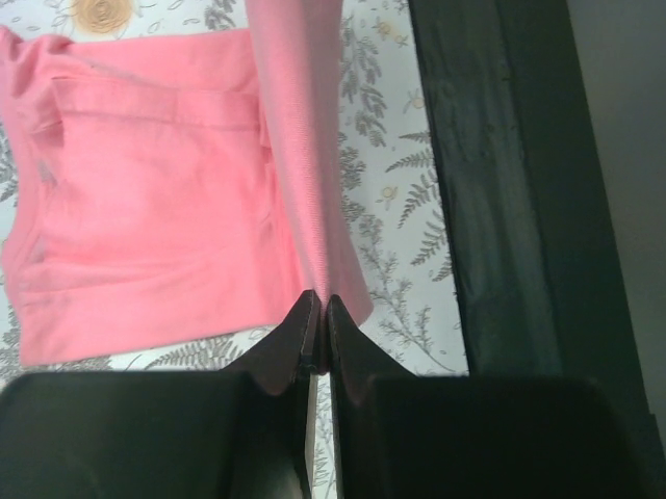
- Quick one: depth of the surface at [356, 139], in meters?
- The depth is 0.306 meters.
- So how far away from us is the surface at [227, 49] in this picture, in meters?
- Roughly 0.310 meters.
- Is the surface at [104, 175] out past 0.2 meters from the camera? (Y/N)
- Y
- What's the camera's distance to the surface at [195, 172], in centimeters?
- Approximately 30.4 centimeters.
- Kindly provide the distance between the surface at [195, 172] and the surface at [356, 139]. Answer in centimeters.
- ~12.3 centimeters
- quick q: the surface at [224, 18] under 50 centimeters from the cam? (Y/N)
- Y
